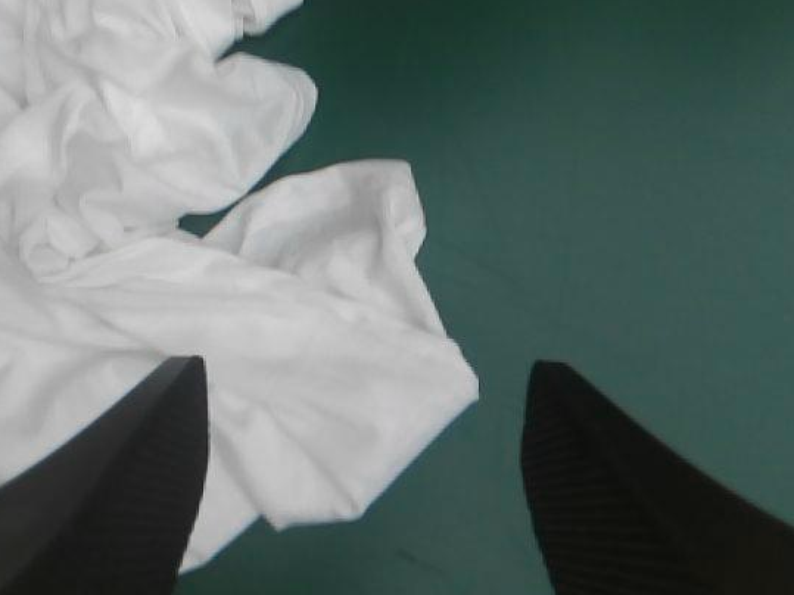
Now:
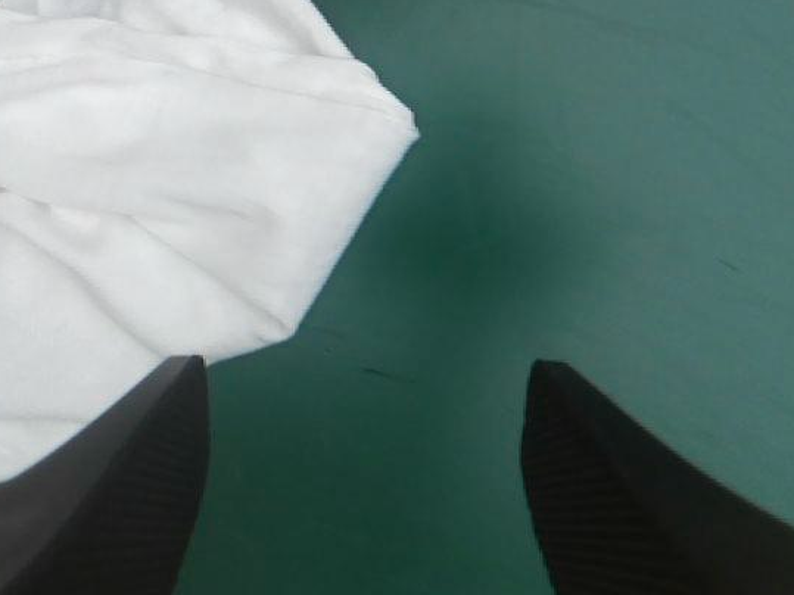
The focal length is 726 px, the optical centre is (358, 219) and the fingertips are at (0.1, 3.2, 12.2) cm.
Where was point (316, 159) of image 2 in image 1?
[412, 399]
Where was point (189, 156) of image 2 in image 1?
[325, 377]
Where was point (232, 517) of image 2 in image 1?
out of view
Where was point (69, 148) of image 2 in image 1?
[243, 352]
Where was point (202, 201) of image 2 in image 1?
[330, 410]
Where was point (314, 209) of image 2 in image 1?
[404, 433]
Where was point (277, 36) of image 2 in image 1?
[402, 312]
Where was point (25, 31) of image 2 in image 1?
[235, 269]
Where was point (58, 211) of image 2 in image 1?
[219, 391]
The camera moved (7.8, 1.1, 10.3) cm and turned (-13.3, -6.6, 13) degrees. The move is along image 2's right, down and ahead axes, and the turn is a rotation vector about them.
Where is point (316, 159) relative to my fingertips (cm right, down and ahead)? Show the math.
Same point in image 1: (412, 399)
Lens distortion: small
Corrected for the turn = (412, 399) rotated by (13.3, 6.6, -13) degrees = (514, 204)
Disparity in x = 514 - 316 = 198 px
Pixels from centre = 514 - 358 = 156 px
Depth = (focal length * move right - pixels from centre * move ahead) / disparity = (726 * 7.8 - 156 * 10.3) / 198 = (5662.8 - 1606.8) / 198 = 4056 / 198 = 20.5 cm
Right of the camera = (x - centre x) * depth / focal length = (316 - 358) * 20.5 / 726 = -1.2 cm
Down from the camera = (y - centre y) * depth / focal length = (159 - 219) * 20.5 / 726 = -1.7 cm
From the fingertips = (right, down, depth) - fingertips = (-1.2, -1.7, 20.5) - (0.1, 3.2, 12.2) = (-1.3, -4.9, 8.3) cm
Between the fingers? no
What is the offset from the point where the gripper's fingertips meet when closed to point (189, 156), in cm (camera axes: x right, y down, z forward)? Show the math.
Same point in image 1: (325, 377)
Lens distortion: small
Corrected for the turn = (325, 377) rotated by (13.3, 6.6, -13) degrees = (425, 201)
Disparity in x = 425 - 189 = 236 px
Pixels from centre = 425 - 358 = 67 px
Depth = (focal length * move right - pixels from centre * move ahead) / disparity = (726 * 7.8 - 67 * 10.3) / 236 = (5662.8 - 690.1) / 236 = 4972.7 / 236 = 21.1 cm
Right of the camera = (x - centre x) * depth / focal length = (189 - 358) * 21.1 / 726 = -4.9 cm
Down from the camera = (y - centre y) * depth / focal length = (156 - 219) * 21.1 / 726 = -1.8 cm
From the fingertips = (right, down, depth) - fingertips = (-4.9, -1.8, 21.1) - (0.1, 3.2, 12.2) = (-5.0, -5.0, 8.9) cm
Between the fingers? no
